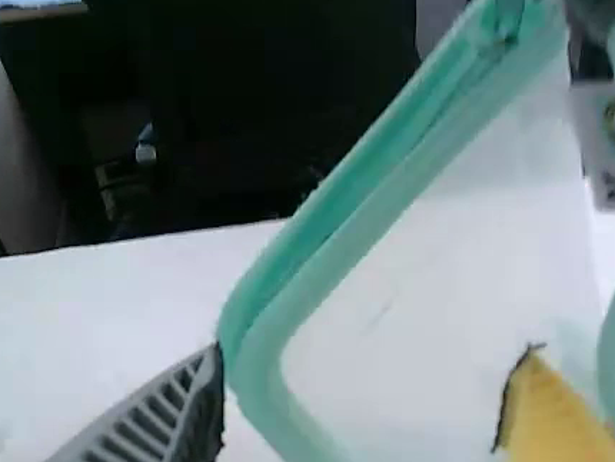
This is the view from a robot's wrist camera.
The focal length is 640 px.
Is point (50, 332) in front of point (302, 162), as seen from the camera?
yes
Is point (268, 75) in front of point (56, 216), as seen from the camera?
yes
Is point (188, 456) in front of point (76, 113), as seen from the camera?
yes
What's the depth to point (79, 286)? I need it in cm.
Somewhere near 47 cm.
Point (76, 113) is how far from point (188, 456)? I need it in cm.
Somewhere around 145 cm.
